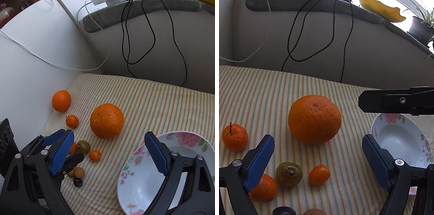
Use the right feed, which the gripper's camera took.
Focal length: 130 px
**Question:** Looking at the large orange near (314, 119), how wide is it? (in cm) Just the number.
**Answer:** 7.2

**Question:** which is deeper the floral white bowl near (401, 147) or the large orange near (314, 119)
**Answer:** floral white bowl

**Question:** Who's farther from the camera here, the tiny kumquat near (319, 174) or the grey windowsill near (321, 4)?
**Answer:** grey windowsill

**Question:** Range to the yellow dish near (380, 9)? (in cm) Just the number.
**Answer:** 32.6

